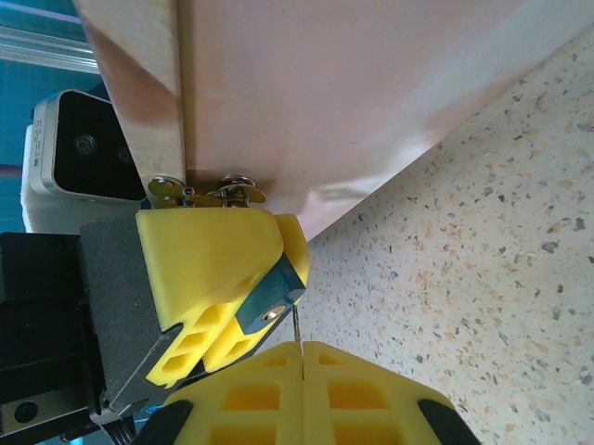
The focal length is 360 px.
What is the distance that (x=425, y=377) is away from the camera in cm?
14.6

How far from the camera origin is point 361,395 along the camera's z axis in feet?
0.237

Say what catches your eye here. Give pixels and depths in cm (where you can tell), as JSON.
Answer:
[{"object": "key", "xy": [295, 326]}, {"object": "padlock", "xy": [271, 298], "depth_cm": 10.3}]

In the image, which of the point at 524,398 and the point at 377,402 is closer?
the point at 377,402

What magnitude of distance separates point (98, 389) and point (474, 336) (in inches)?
5.04

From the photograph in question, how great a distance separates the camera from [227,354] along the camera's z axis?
12.9 centimetres

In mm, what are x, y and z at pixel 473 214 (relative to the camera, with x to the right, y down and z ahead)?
(61, -4, 125)

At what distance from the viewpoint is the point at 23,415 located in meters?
0.110

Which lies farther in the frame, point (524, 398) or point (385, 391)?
point (524, 398)

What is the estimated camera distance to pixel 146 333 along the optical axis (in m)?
0.096

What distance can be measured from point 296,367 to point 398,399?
22 millimetres

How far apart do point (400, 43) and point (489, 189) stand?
0.249ft

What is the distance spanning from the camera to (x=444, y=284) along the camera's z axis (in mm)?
138

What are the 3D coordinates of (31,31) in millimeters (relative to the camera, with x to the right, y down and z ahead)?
(-489, -358, 660)

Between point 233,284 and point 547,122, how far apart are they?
99mm

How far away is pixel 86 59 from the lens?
27.73 inches

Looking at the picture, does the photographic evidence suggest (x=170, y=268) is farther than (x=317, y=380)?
Yes

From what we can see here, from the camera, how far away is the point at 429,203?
145mm
